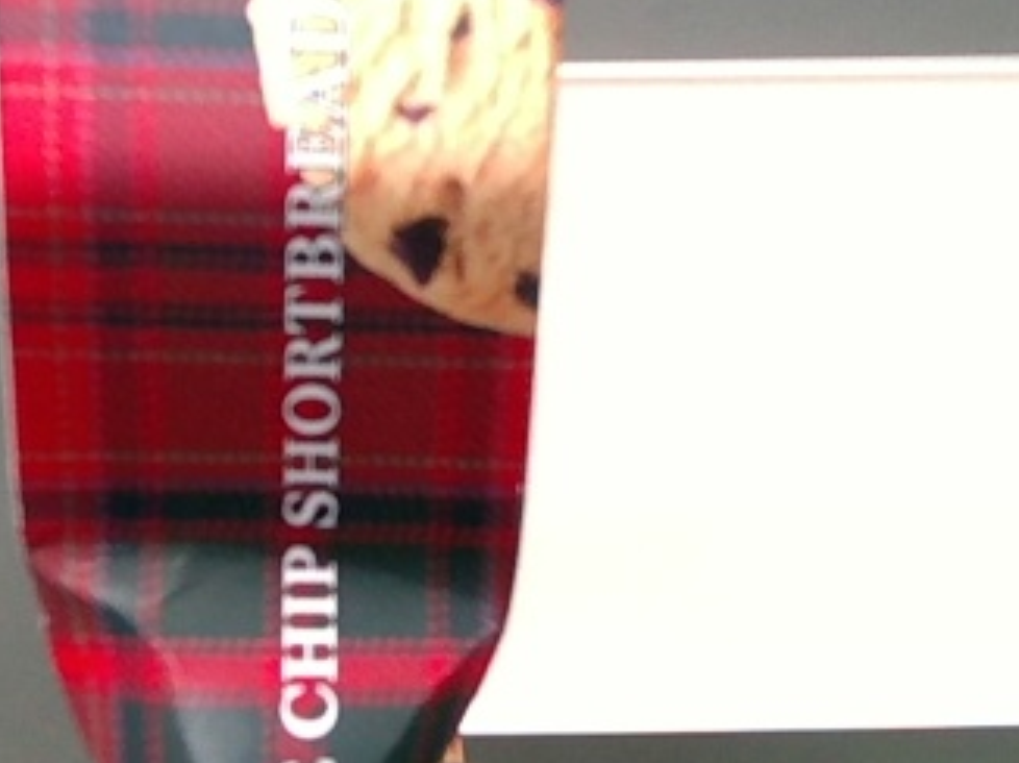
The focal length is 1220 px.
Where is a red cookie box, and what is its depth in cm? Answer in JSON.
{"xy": [279, 389], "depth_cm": 9.2}
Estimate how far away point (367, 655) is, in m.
0.09
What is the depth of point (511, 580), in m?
0.10
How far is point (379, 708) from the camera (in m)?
0.09
